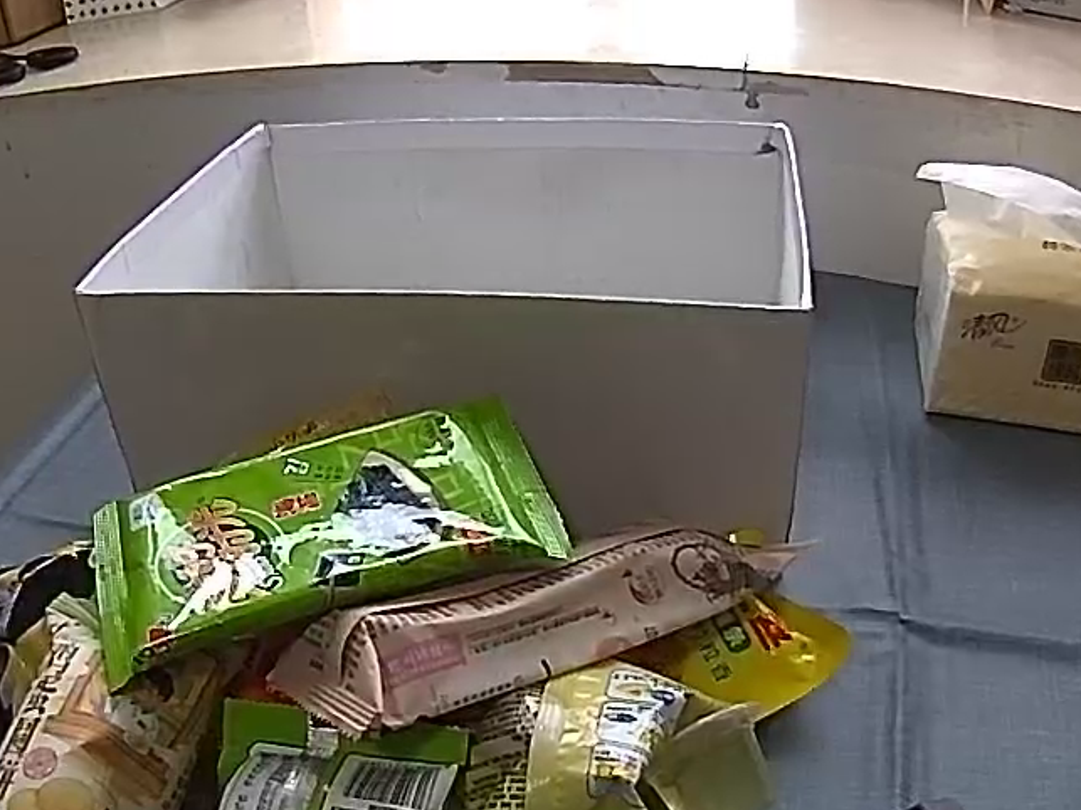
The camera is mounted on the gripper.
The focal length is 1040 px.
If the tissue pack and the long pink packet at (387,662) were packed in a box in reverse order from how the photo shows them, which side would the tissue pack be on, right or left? Left
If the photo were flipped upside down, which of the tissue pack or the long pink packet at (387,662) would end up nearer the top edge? The long pink packet
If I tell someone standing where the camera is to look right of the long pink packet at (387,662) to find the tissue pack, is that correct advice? Yes
